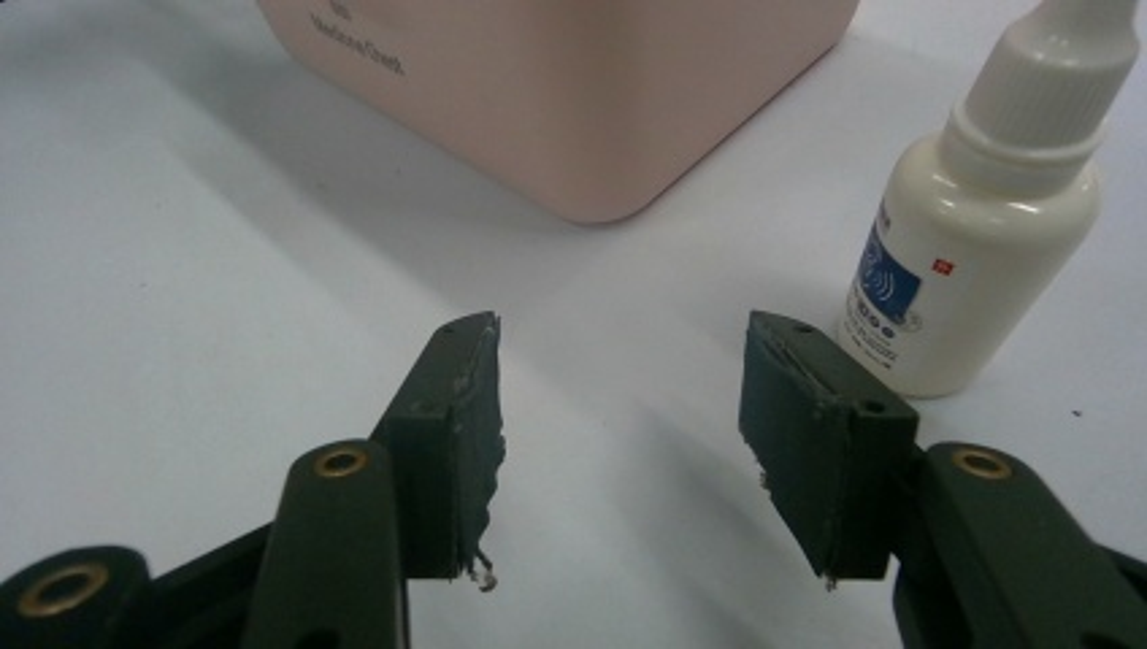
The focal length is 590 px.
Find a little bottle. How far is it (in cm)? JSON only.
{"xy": [991, 228], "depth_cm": 9.2}
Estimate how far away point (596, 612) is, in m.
0.11
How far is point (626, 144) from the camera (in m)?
0.15
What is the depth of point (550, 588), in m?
0.12
